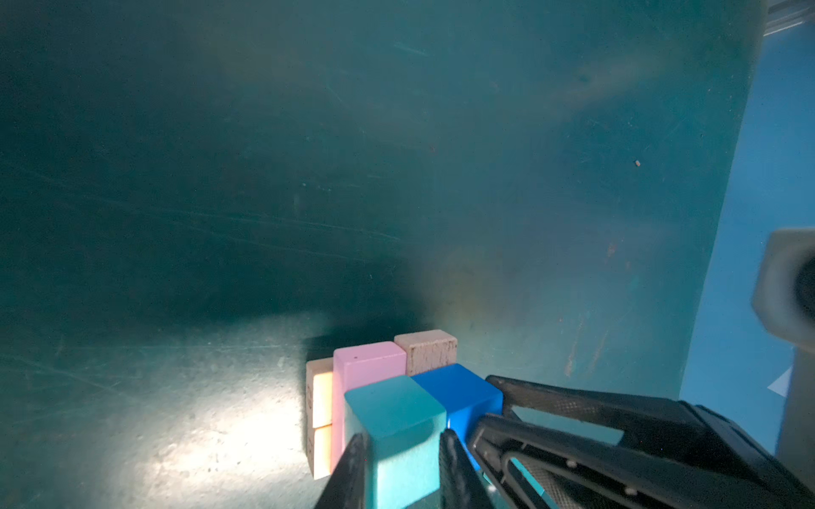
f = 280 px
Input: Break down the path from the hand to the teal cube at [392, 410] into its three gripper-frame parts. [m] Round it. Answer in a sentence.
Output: For the tool tip to get to the teal cube at [392, 410], move it 0.00 m left, 0.00 m up and 0.01 m forward.
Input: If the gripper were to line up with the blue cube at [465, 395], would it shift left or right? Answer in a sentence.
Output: Compared with the jaws, the blue cube at [465, 395] is off to the right.
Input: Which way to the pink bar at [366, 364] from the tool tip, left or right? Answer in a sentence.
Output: The lateral correction needed for the pink bar at [366, 364] is to the left.
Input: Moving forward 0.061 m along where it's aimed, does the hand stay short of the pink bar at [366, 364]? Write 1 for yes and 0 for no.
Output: 0
